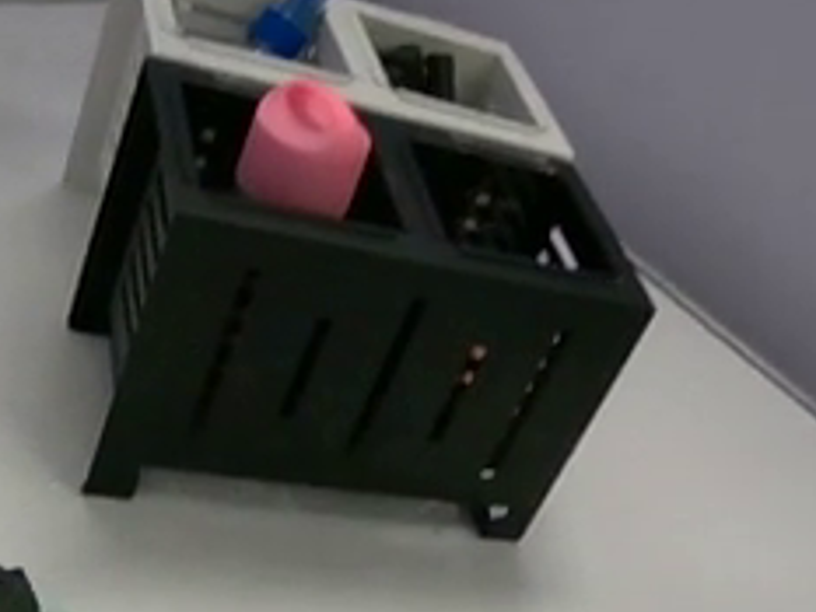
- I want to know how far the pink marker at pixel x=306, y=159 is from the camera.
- Close to 0.470 meters.
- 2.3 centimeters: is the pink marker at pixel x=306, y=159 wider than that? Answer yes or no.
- yes
